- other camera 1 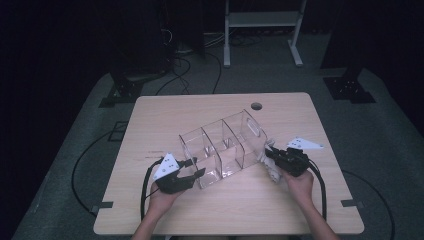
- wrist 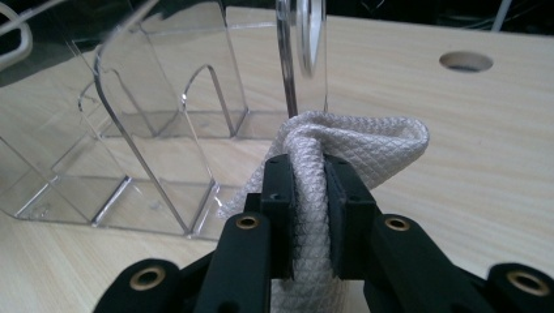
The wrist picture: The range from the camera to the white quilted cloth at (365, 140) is 10.7 cm.
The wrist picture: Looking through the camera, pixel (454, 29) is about 34.4 cm away.
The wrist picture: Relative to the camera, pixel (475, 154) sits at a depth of 20.7 cm.
